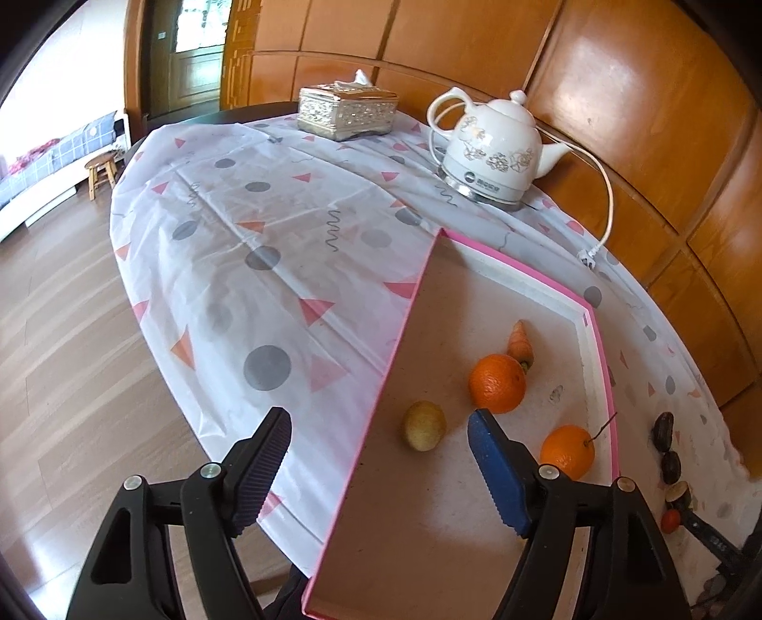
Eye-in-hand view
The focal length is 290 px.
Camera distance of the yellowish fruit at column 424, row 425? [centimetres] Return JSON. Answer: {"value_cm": 14.8}
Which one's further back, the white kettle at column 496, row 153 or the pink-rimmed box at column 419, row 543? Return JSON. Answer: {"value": "white kettle"}
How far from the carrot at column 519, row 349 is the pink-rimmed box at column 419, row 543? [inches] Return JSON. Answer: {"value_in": 6.0}
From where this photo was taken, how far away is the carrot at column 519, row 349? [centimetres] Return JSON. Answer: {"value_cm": 20.4}
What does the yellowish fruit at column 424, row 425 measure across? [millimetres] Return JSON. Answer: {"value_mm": 24}
